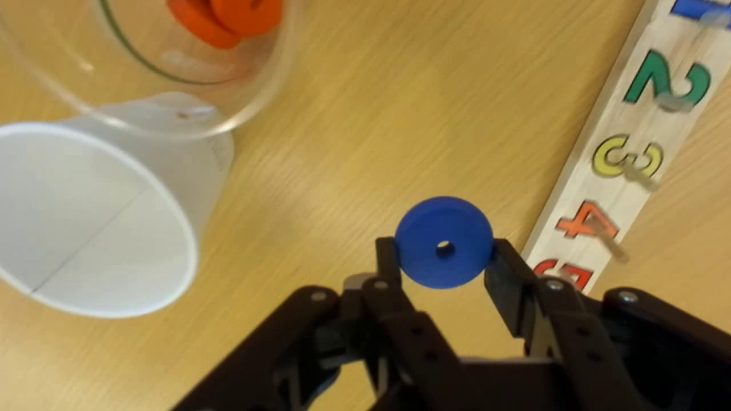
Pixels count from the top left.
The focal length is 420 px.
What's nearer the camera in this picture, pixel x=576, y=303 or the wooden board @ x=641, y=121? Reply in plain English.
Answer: Pixel x=576, y=303 is closer to the camera.
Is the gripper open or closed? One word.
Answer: Closed
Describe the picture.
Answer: A black gripper holds a blue disc with a central hole above a wooden surface, with a white cup, a clear container holding orange pieces, and a numbered wooden peg board nearby.
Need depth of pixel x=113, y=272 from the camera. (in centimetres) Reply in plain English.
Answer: Depth: 19.5cm.
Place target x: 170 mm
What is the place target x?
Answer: The place target x is 170 mm.
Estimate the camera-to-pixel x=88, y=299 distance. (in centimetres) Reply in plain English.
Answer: It's roughly 18.2cm from the lens.
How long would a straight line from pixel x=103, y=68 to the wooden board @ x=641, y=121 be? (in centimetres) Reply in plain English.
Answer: ~30.4cm
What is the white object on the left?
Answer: It is a white cup.
